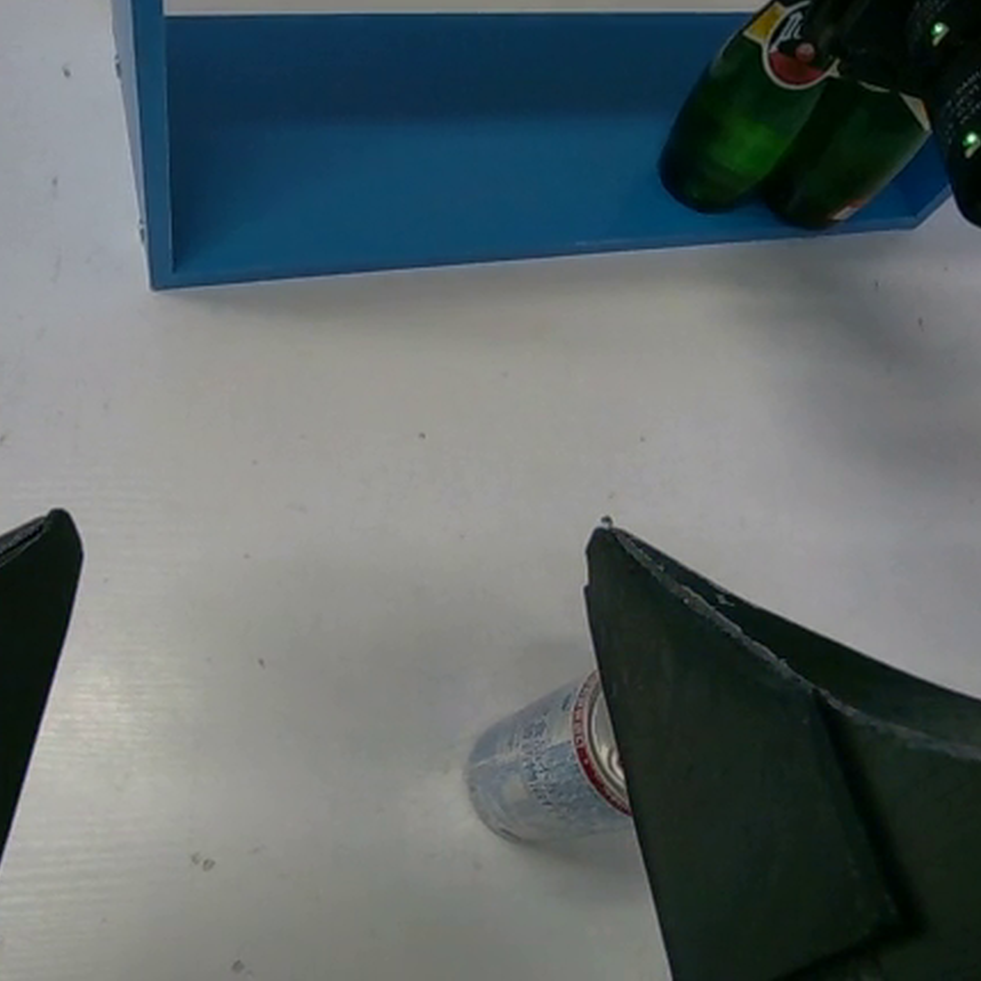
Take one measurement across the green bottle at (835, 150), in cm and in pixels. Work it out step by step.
Real size ≈ 5.9 cm
Endpoints: (803, 130), (888, 184)
Size in the image = √((888 − 803)² + (184 − 130)²) = 101 px
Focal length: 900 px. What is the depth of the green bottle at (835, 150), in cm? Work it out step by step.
Depth = focal length × real size ÷ size in the image = 900 × 5.9 ÷ 101 = 52.6 cm
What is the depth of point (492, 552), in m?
0.444
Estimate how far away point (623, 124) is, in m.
0.585
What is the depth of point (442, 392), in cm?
48.1
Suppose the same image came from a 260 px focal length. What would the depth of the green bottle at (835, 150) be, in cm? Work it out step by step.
Depth = focal length × real size ÷ size in the image = 260 × 5.9 ÷ 101 = 15.2 cm
